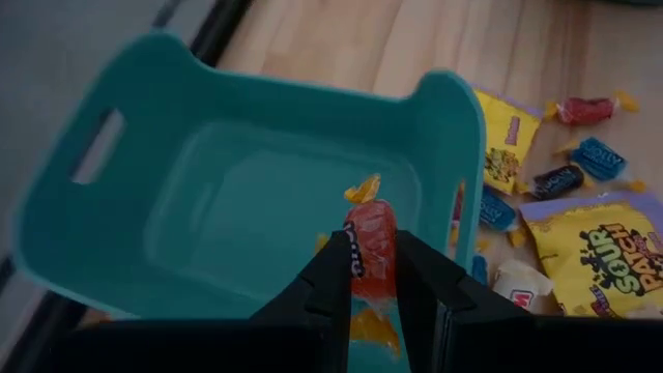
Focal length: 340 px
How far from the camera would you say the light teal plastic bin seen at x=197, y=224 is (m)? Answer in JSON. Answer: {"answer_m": 0.225}
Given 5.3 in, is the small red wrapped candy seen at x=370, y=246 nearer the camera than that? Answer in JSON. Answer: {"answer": true}
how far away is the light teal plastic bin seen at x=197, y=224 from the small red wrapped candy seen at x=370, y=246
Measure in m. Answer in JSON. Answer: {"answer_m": 0.161}
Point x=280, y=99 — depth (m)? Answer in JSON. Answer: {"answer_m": 0.213}
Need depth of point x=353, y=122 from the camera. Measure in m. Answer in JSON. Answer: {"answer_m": 0.212}
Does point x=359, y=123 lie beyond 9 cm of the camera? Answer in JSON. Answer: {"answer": true}
